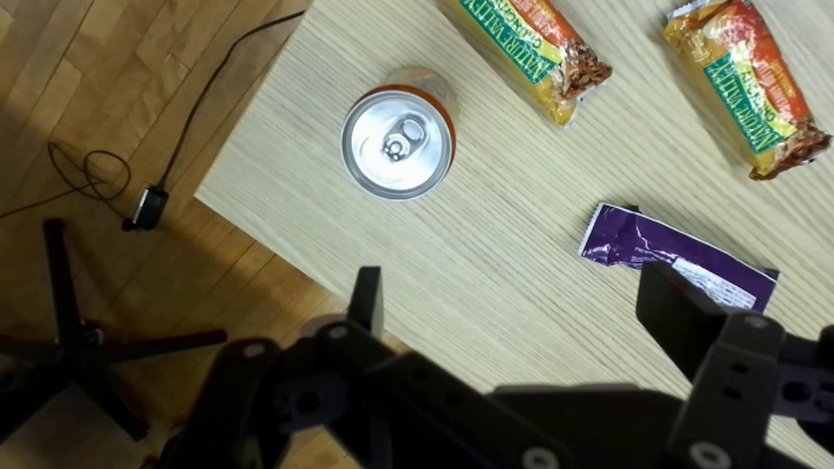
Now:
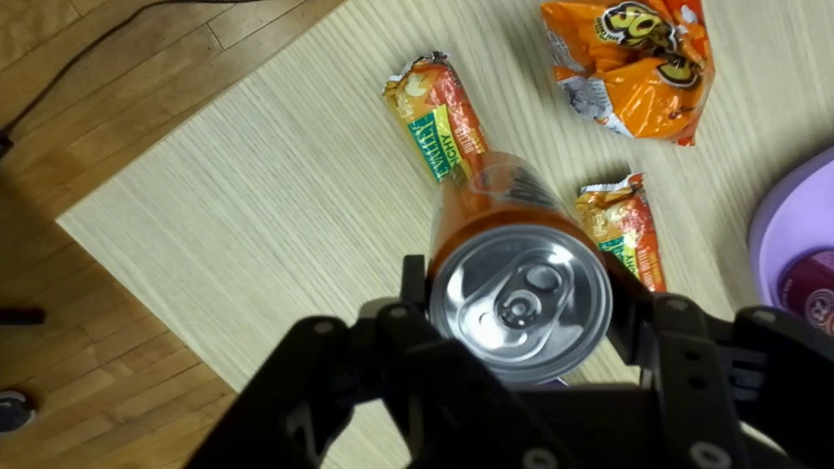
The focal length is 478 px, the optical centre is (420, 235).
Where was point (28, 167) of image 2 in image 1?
[184, 211]
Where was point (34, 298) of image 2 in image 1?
[214, 320]
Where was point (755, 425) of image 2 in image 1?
on the gripper
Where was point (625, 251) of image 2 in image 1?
[739, 68]
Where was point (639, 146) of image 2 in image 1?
out of view
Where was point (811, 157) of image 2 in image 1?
out of view
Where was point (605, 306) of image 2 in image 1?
moved
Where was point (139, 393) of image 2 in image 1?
hidden
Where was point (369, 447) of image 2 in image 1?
[510, 356]
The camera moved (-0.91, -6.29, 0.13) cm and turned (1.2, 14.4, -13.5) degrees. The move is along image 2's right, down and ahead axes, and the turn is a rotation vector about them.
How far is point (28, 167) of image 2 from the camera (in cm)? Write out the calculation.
Match in image 1: (184, 211)
Lens distortion: small
With the camera's turn undone = (184, 211) rotated by (-1.2, -14.4, 13.5) degrees = (25, 138)
Shift in y = 138 - 167 = -29 px
Pixels from centre = 138 - 235 = -97 px
Depth = (focal length * move down - pixels from centre * move ahead) / shift = (478 * (-6.29) - (-97) * 0.13) / (-29) = (-3006.62 - (-12.61)) / (-29) = -2994.01 / (-29) = 103.2 cm
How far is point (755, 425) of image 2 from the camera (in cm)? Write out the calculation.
Match in image 1: it moves with the camera, so can't triangulate
Depth ≈ 11.7 cm
